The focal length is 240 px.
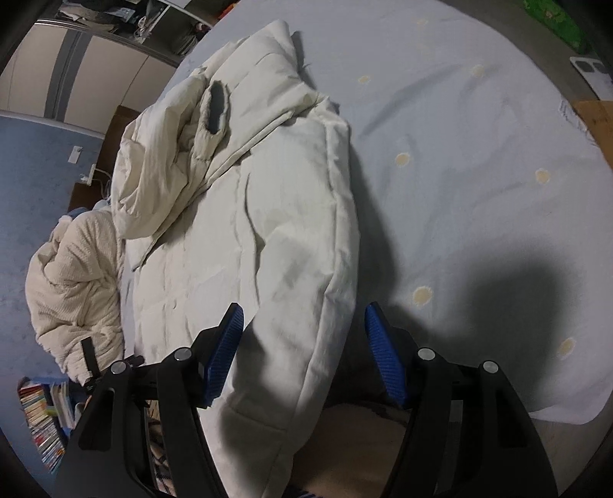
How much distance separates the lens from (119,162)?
27.6cm

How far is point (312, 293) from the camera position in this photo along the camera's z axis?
4.54 inches

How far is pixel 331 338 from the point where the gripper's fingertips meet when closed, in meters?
0.026

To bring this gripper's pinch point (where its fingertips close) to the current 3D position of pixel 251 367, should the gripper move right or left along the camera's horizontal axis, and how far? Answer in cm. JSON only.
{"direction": "left", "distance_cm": 2.7}

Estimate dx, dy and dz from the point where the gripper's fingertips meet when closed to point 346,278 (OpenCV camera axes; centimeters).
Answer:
(2.0, -2.2, -0.9)

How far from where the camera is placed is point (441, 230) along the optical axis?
5.22 inches

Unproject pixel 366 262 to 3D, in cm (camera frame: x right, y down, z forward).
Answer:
(4.1, 0.8, 15.8)

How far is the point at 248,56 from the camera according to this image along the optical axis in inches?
9.38

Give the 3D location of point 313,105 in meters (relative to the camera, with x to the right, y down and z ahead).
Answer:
(0.009, -0.147, 0.207)

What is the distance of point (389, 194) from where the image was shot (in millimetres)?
161

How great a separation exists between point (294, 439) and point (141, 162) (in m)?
0.315

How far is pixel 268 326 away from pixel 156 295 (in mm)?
351

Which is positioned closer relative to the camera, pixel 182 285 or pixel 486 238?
pixel 486 238

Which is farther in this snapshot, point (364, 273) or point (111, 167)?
point (111, 167)

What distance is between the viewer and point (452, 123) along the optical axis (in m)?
0.140

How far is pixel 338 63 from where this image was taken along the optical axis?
220mm

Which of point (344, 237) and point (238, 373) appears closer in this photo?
point (238, 373)

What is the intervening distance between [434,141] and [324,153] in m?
0.088

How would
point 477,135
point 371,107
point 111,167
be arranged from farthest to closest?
point 111,167
point 371,107
point 477,135

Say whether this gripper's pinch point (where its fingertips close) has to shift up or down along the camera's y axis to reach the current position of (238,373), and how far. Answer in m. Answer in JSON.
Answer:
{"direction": "down", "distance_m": 0.023}

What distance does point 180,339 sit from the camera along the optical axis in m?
0.262

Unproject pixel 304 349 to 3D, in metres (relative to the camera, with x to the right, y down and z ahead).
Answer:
(-0.001, 0.046, 0.102)

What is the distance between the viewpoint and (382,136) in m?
0.179

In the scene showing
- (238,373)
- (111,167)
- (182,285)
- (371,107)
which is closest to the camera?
(238,373)

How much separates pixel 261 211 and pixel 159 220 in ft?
0.626

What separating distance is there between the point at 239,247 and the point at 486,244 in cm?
19.2

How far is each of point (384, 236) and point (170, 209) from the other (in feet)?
0.875
